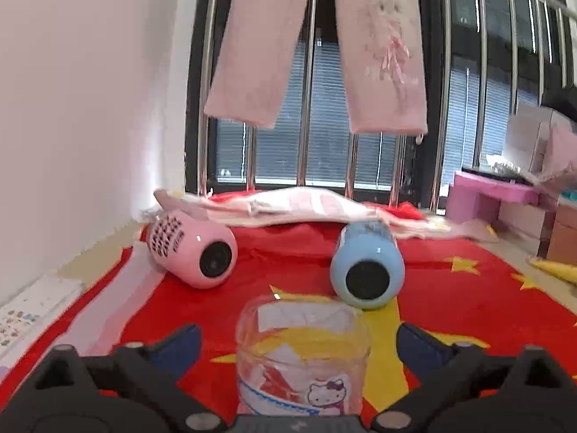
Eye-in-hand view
Give your best guess for how wide the light blue cylindrical cup @ column 368, row 271 is. Give it in cm. -> Approximately 7.8 cm
I'd like to know the width of the pink cup @ column 201, row 251. Give it in cm. -> Approximately 7.3 cm
Find the depth of the pink cup @ column 201, row 251. Give it in cm. -> Approximately 34.8 cm
distance from the light blue cylindrical cup @ column 368, row 271 to the red flag cloth @ column 460, row 292, in cm? -> Approximately 16.6 cm
